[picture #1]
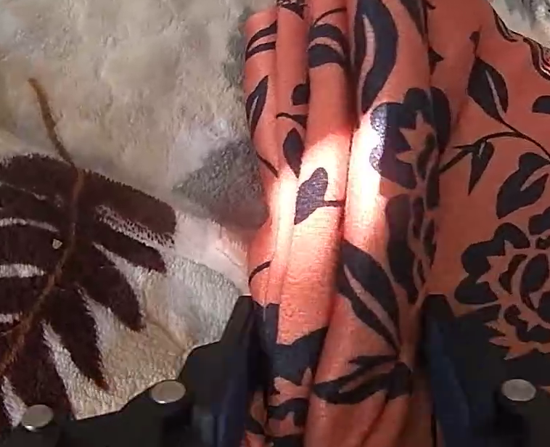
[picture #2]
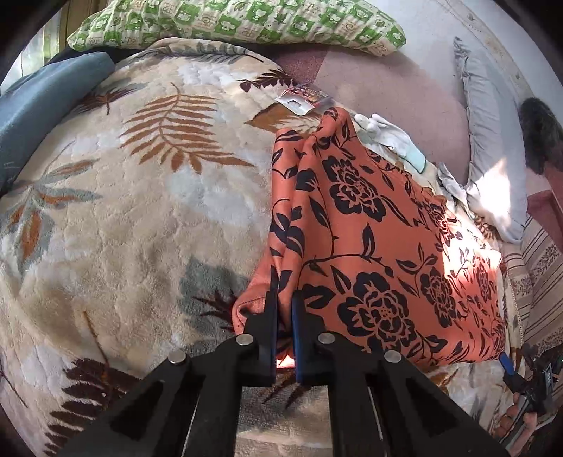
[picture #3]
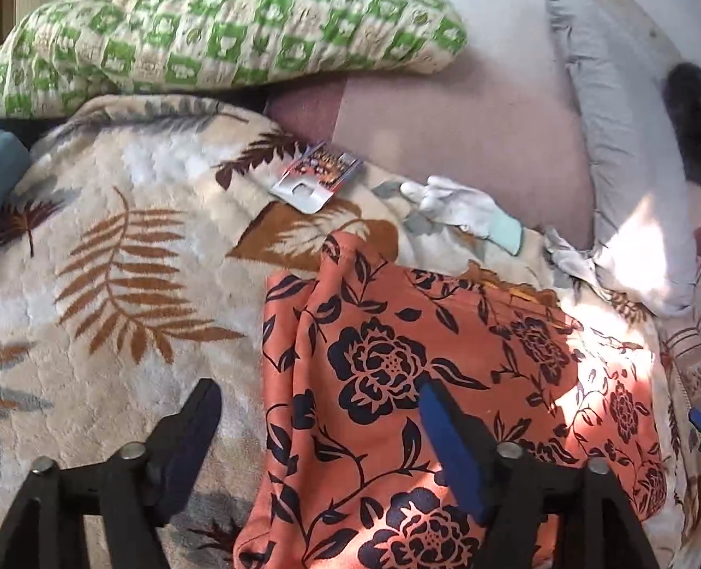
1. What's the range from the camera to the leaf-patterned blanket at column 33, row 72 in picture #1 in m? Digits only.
0.126
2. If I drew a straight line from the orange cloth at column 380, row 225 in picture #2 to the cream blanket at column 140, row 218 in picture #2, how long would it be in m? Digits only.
0.205
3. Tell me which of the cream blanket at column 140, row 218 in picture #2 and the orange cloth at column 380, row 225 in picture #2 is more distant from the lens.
orange cloth
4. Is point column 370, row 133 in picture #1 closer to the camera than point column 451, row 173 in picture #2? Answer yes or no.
yes
